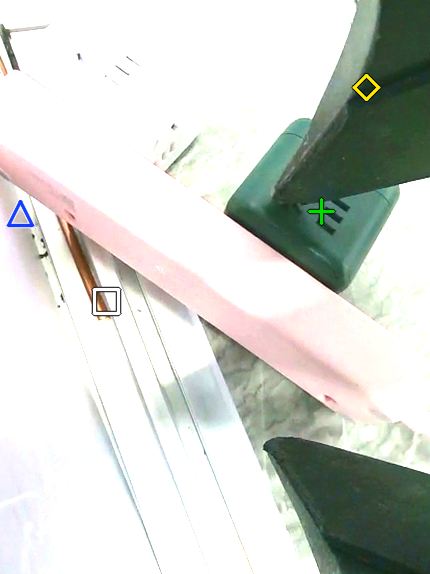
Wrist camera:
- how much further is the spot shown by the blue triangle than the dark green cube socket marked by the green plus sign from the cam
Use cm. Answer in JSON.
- {"result_cm": 3.0}
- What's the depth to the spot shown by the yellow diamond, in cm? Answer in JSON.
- {"result_cm": 7.2}
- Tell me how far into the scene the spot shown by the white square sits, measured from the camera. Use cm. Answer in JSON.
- {"result_cm": 18.8}
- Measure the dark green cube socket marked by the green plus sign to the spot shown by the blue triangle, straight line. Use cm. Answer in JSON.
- {"result_cm": 13.0}
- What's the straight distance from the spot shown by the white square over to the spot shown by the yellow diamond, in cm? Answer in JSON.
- {"result_cm": 14.5}
